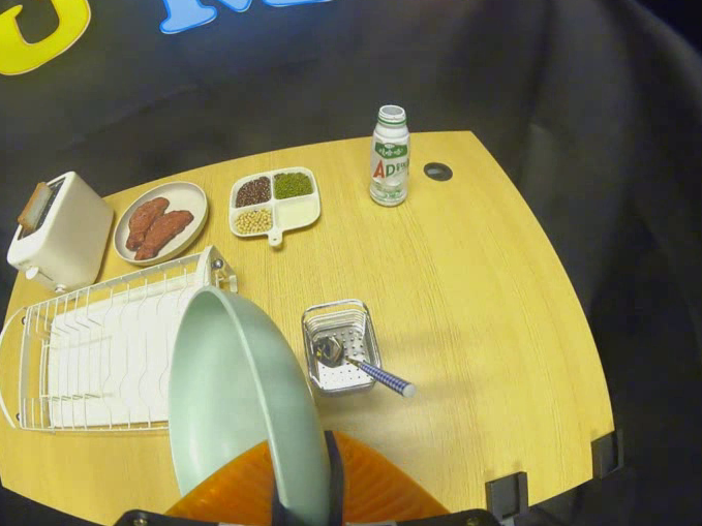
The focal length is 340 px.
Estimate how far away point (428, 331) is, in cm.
42.4
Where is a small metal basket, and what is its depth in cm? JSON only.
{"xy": [347, 336], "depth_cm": 39.7}
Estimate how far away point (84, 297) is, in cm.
50.4
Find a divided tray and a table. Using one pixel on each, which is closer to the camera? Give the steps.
Divided tray: pixel (272, 204), depth ~ 52.9 cm
Table: pixel (490, 333), depth ~ 41.1 cm
Depths: 41.1 < 52.9
Closer: table
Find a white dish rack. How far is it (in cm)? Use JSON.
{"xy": [97, 352], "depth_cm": 45.6}
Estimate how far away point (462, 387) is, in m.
0.39
